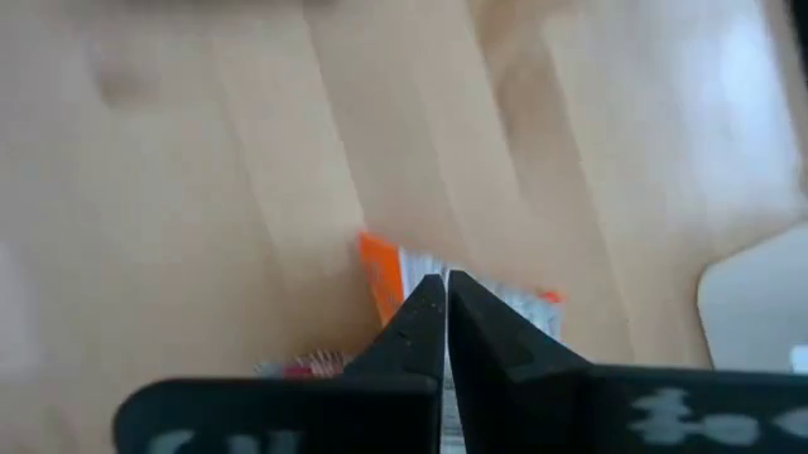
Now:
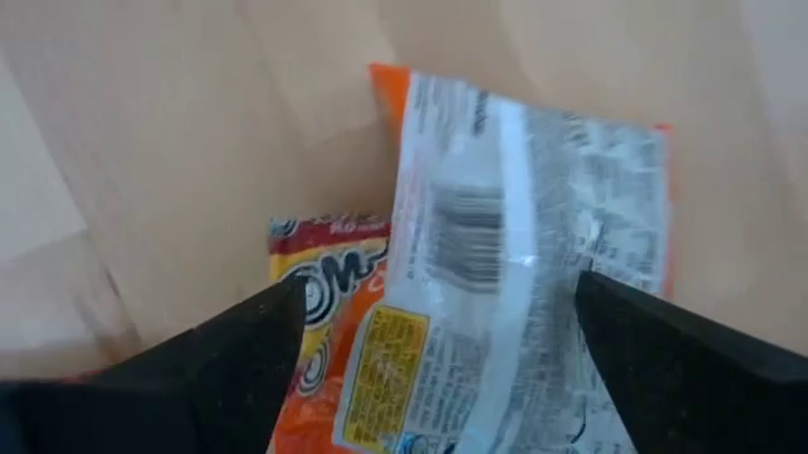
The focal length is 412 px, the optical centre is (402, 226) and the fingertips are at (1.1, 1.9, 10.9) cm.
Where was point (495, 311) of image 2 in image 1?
out of view
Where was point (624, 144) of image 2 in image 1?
[535, 305]
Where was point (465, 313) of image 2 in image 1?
out of view
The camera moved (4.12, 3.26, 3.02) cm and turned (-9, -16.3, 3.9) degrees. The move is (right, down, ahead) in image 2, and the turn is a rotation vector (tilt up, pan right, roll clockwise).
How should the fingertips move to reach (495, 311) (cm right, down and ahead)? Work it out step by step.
In image 1: out of view, so can't triangulate
Depth by eye ≈ 10.4 cm
Right of the camera = (x - centre x) × depth / focal length = (495 - 402) × 10.4 / 412 = 2.3 cm
Down from the camera = (y - centre y) × depth / focal length = (311 - 226) × 10.4 / 412 = 2.1 cm
From the fingertips = (right, down, depth) - fingertips = (2.3, 2.1, 10.4) - (1.1, 1.9, 10.9) = (1.2, 0.2, -0.5) cm
Would closing now pinch that exact spot? yes
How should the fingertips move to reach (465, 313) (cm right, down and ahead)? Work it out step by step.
In image 1: out of view, so can't triangulate
Depth by eye ≈ 10.4 cm
Right of the camera = (x - centre x) × depth / focal length = (465 - 402) × 10.4 / 412 = 1.6 cm
Down from the camera = (y - centre y) × depth / focal length = (313 - 226) × 10.4 / 412 = 2.2 cm
From the fingertips = (right, down, depth) - fingertips = (1.6, 2.2, 10.4) - (1.1, 1.9, 10.9) = (0.5, 0.3, -0.5) cm
Would closing now pinch that exact spot? yes
